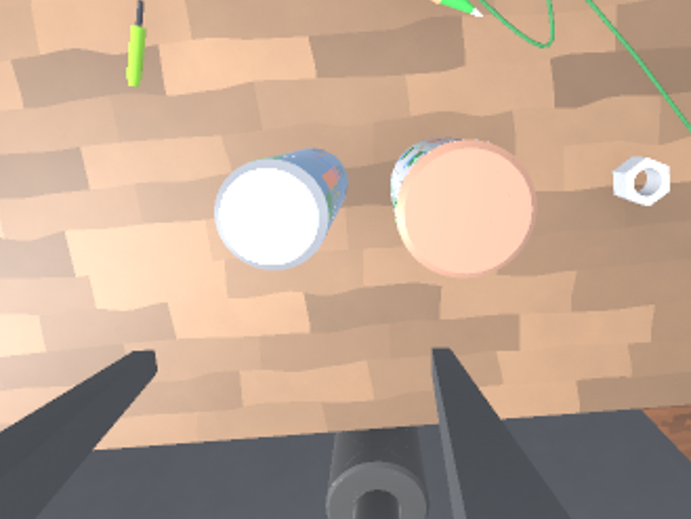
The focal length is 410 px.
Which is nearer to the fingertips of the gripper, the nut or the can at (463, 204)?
The can

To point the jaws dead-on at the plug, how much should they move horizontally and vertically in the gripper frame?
15.8 centimeters left, then 10.4 centimeters up

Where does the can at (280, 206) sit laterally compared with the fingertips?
2.7 centimeters left

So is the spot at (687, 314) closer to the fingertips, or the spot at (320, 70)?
The spot at (320, 70)

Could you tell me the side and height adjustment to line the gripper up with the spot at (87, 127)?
20.7 centimeters left, then 4.9 centimeters up

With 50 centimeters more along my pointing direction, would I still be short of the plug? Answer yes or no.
No

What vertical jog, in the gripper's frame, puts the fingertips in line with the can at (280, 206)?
1.6 centimeters up

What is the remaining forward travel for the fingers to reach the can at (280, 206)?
9.5 centimeters

